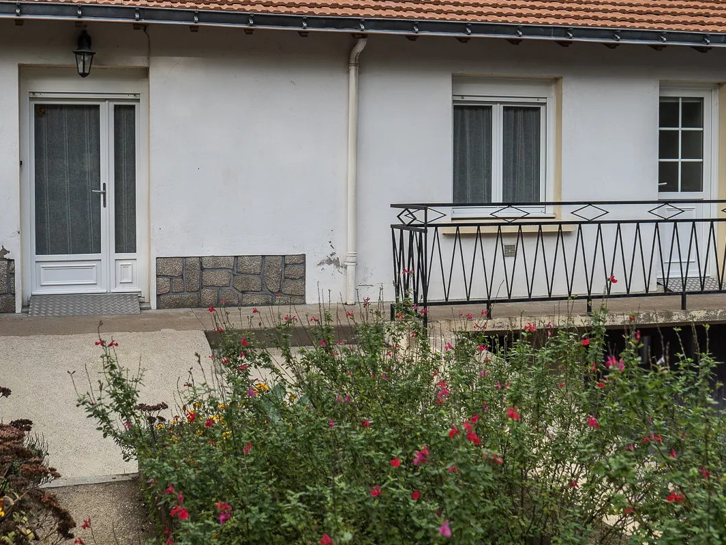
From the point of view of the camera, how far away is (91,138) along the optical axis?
7.74 meters

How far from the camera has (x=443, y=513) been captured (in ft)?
7.63

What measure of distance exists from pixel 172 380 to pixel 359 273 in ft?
11.2

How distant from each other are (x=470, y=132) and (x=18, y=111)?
492 cm

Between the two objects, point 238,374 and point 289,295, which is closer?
point 238,374

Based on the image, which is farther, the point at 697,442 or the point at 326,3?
the point at 326,3

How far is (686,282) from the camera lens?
30.1 ft

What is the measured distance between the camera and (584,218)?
893 centimetres

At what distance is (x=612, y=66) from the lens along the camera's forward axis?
352 inches

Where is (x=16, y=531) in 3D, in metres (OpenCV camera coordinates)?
(-1.20, 0.89, 2.59)

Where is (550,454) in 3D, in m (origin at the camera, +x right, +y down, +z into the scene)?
(0.66, 0.65, 2.95)

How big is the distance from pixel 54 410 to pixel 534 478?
3107 millimetres

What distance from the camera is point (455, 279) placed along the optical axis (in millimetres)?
8643

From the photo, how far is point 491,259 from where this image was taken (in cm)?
884

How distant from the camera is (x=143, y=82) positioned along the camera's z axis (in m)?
7.71

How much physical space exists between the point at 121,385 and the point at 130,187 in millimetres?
4938

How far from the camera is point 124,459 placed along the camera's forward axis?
3.46 m

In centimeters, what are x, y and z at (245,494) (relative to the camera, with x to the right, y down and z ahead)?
(-38, 69, 242)

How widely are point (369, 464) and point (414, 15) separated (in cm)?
623

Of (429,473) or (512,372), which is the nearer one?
(429,473)

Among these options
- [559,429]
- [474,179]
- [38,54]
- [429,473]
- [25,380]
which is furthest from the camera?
[474,179]

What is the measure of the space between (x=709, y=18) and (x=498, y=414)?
8.02m

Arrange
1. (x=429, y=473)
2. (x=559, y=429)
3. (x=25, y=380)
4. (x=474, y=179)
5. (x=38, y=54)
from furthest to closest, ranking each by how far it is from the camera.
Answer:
1. (x=474, y=179)
2. (x=38, y=54)
3. (x=25, y=380)
4. (x=559, y=429)
5. (x=429, y=473)
